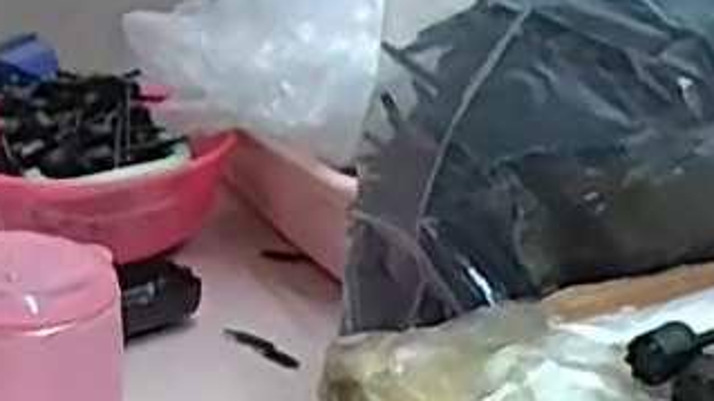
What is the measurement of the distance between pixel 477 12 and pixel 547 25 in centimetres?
2.9

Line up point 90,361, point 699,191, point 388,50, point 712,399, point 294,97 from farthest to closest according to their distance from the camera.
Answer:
point 294,97, point 90,361, point 388,50, point 699,191, point 712,399

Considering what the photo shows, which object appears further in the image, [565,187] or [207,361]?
[207,361]

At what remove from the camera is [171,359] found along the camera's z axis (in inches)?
26.16

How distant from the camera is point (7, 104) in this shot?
2.624ft

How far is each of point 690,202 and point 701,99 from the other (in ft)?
0.14

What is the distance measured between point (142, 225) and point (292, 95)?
0.402 feet

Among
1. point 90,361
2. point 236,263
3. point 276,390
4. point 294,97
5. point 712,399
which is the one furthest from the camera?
point 236,263

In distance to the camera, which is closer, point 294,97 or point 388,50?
point 388,50

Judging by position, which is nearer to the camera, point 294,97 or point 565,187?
point 565,187

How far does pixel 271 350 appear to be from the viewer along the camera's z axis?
2.160ft

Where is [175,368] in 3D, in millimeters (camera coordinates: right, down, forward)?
(-95, 88, 654)

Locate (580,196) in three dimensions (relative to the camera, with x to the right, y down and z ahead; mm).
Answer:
(79, -2, 443)

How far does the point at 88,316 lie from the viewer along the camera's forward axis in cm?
52.8

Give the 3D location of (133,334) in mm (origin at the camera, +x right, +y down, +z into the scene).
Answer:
(-122, 73, 676)

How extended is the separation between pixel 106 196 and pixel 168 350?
0.10 meters

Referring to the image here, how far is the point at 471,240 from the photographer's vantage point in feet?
1.49

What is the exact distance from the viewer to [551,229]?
447 mm

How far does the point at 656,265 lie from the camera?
451 mm

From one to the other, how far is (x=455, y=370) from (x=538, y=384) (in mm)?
35

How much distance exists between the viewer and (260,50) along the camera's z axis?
2.294 ft

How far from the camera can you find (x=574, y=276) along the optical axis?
17.81 inches

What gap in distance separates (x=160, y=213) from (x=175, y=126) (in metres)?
0.05
